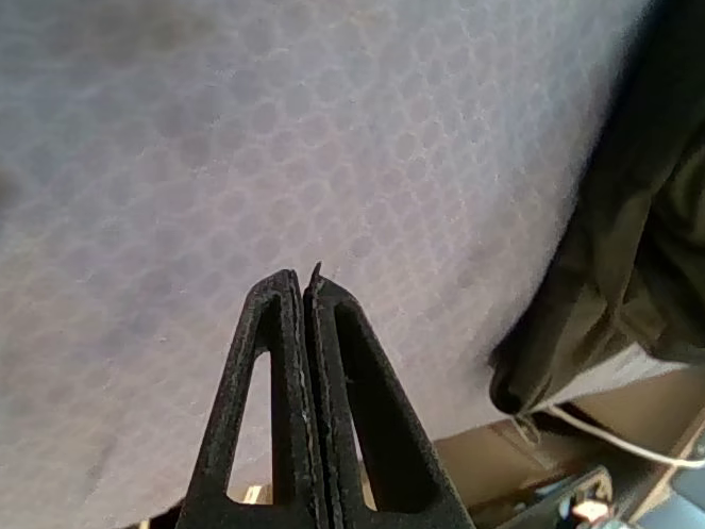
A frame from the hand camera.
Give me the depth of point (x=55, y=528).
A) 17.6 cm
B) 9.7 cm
A) 17.6 cm
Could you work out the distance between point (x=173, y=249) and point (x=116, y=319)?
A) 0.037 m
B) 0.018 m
B) 0.018 m
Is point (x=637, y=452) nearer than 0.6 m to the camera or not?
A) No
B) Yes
A) No
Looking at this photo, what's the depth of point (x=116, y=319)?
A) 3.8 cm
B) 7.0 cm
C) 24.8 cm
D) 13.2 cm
D) 13.2 cm
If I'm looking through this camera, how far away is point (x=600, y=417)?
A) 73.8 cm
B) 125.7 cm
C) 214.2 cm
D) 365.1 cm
B) 125.7 cm
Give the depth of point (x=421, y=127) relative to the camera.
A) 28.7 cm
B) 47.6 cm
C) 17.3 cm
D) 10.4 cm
C) 17.3 cm
